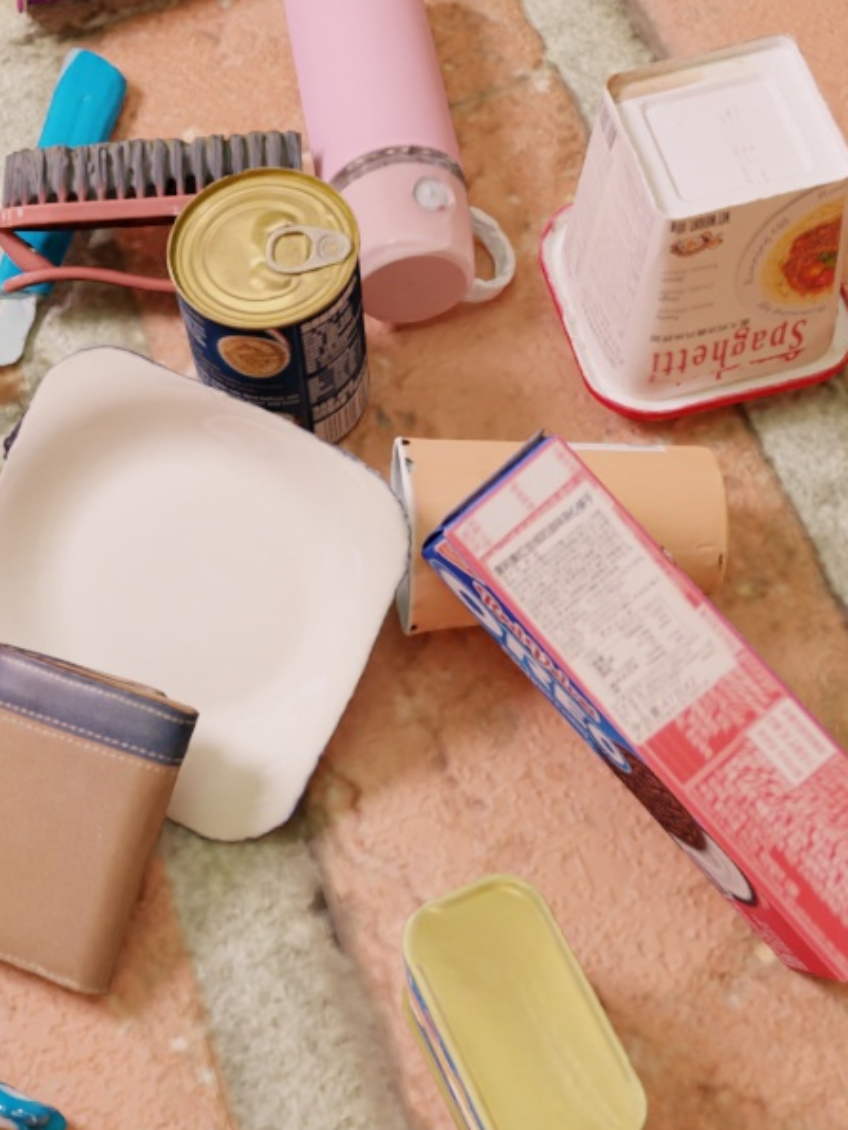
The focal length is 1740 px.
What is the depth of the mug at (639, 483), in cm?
68.4
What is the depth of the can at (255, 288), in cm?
72.3
